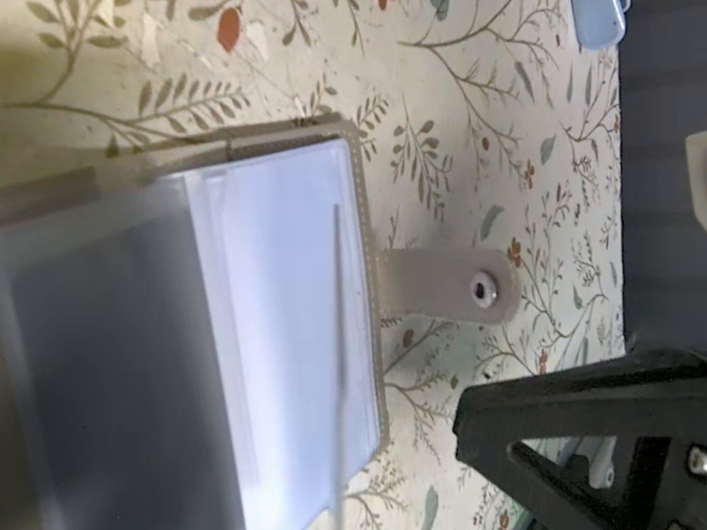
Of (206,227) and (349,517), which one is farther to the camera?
(349,517)

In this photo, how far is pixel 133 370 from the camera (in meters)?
0.114

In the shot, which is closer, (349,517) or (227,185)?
(227,185)

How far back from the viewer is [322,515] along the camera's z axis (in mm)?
200

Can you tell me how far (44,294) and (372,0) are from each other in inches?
6.30

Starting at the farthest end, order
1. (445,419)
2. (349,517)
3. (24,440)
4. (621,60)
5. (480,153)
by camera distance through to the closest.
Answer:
(621,60)
(480,153)
(445,419)
(349,517)
(24,440)

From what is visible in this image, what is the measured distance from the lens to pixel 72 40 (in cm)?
12.5

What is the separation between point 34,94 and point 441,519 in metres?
0.222

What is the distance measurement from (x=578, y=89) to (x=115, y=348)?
1.286 feet

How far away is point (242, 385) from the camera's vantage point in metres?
0.158

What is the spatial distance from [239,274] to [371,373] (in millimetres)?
71

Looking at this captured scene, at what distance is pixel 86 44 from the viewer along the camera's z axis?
128 millimetres

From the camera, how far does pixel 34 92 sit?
119 millimetres

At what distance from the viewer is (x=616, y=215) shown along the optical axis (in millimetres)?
526

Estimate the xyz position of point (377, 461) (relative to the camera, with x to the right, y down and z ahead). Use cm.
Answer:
(0.8, 6.6, 22.7)

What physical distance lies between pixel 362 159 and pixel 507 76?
0.479 ft

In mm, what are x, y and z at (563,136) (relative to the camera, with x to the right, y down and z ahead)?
(129, -74, 403)

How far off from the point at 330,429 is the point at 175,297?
0.077m

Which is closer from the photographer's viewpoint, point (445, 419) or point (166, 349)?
point (166, 349)

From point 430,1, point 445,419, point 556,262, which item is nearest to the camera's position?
point 430,1

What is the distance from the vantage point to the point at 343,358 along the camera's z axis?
19.3 cm

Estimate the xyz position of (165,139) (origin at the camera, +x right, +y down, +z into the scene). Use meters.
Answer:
(-0.043, -0.027, 0.145)

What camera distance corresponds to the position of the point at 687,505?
17.9cm
